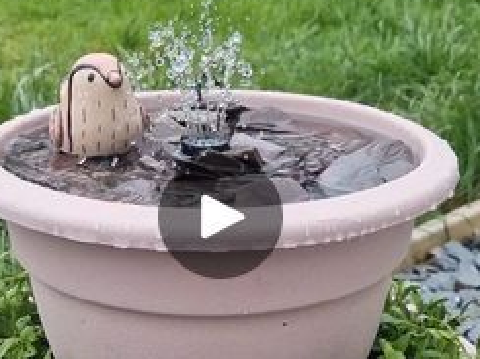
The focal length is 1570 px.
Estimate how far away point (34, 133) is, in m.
1.461
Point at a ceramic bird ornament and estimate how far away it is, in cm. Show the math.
Pixel: (96, 110)
Endpoints: (88, 157), (106, 53)
Apparent size = √((106 - 88)² + (157 - 53)²) = 106 px
Physical size ≈ 8.9 cm
Depth = focal length · physical size / apparent size = 1570 · 8.9 / 106 = 131.8 cm
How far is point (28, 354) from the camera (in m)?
1.397
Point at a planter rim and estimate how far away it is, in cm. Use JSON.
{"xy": [145, 219], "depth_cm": 116.8}
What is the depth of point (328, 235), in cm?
117.3
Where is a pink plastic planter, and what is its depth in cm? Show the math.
Pixel: (215, 319)
Endpoints: (36, 291), (395, 268)
Apparent size = √((395 - 36)² + (291 - 268)²) = 360 px
Physical size ≈ 28.0 cm
Depth = focal length · physical size / apparent size = 1570 · 28.0 / 360 = 122.1 cm
